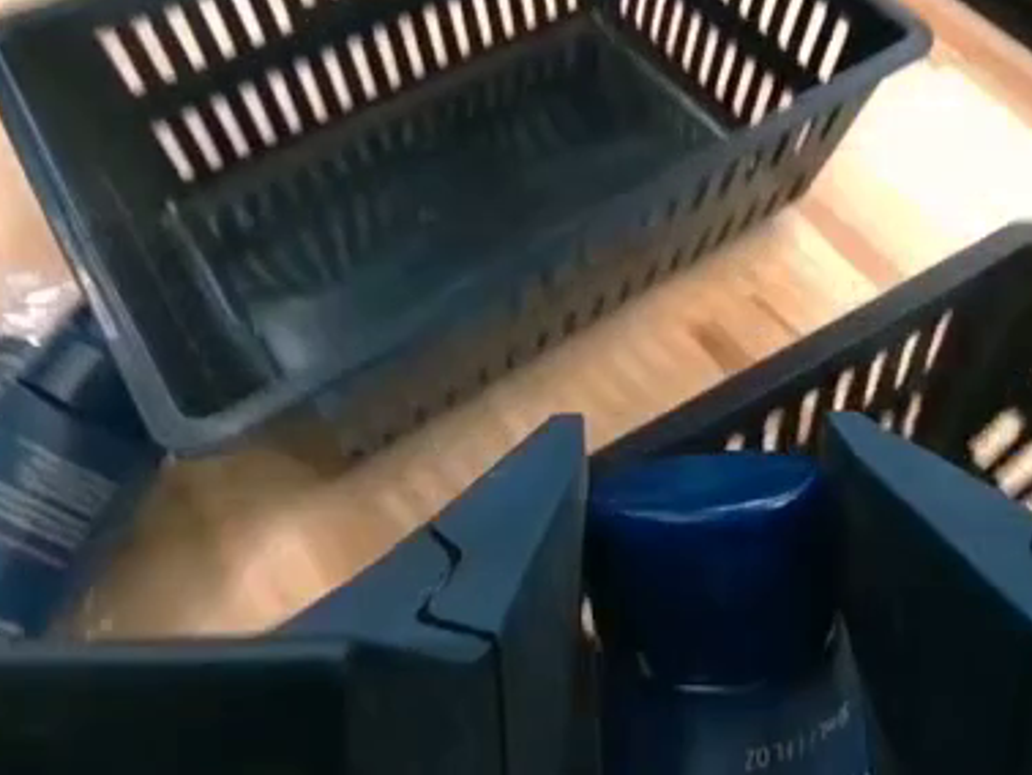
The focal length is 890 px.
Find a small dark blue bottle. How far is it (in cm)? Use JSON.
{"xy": [727, 691], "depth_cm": 8.7}
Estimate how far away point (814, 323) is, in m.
0.20
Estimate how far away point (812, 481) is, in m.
0.09
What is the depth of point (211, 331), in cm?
18.2
